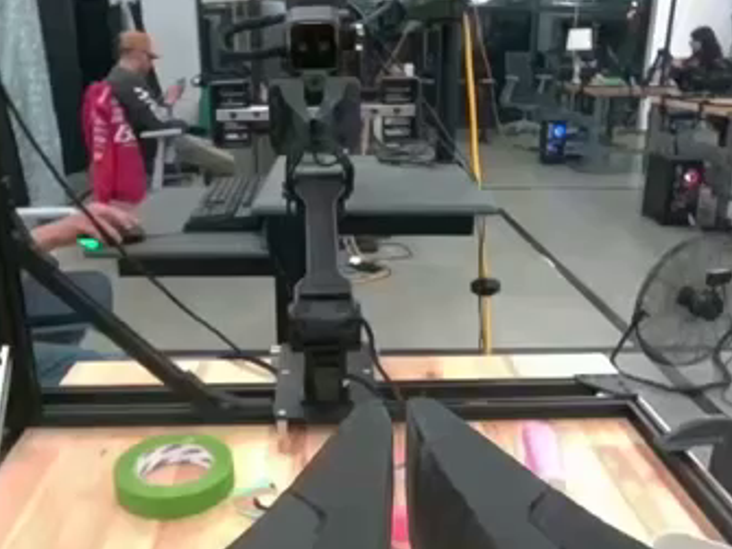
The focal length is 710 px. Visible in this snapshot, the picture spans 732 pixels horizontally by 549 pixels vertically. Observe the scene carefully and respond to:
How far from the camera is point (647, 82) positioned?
5.36 m

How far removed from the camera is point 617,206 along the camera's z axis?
5.41m

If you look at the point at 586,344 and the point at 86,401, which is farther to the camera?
the point at 586,344

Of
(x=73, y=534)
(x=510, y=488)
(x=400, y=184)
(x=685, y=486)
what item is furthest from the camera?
(x=400, y=184)

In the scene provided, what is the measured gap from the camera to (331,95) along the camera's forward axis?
0.61 m

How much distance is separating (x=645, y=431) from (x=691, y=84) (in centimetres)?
479.0

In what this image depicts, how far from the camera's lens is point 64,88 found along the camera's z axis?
4.84m

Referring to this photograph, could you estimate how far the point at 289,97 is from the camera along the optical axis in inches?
23.78

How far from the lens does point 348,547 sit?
6.1 cm

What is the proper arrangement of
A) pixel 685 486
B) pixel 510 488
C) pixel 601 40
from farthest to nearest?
pixel 601 40, pixel 685 486, pixel 510 488

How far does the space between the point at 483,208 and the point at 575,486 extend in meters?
0.68

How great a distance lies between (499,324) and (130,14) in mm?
3427

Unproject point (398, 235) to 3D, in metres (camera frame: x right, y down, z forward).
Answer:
(0.058, -0.070, 1.308)

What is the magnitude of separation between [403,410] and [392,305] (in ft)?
8.93

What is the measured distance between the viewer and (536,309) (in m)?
3.50

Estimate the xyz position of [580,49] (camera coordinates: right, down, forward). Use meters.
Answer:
(1.591, -1.671, 5.433)

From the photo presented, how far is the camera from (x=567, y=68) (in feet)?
18.07

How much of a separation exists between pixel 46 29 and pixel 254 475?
192.53 inches

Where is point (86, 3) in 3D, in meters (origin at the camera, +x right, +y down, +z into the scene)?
(-1.928, -1.859, 4.859)

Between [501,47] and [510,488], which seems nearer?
[510,488]

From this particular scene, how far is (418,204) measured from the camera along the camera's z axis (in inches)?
51.77

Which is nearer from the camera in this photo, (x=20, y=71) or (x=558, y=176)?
(x=20, y=71)

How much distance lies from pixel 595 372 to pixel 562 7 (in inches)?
198.67
